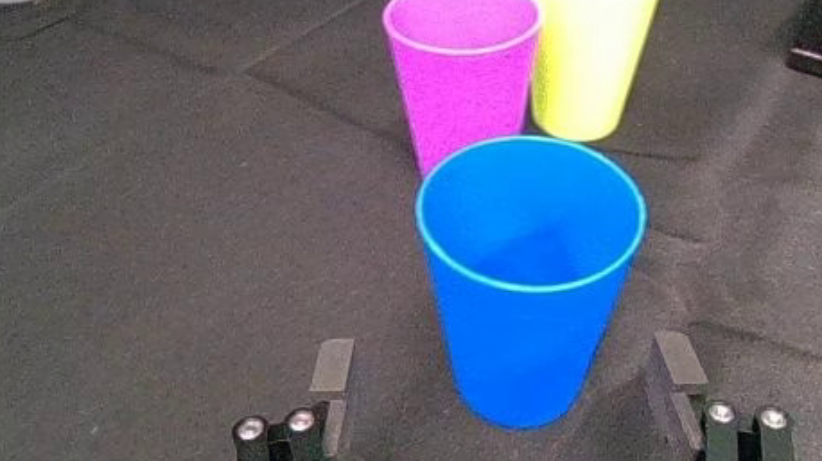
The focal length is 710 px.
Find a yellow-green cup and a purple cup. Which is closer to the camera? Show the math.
Yellow-green cup: pixel (593, 34), depth: about 30.5 cm
Purple cup: pixel (463, 70), depth: about 26.6 cm
Compare the depths: 26.6 < 30.5
Closer to the camera: purple cup
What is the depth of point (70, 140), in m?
0.357
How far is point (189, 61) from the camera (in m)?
0.415
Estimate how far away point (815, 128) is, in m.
0.362
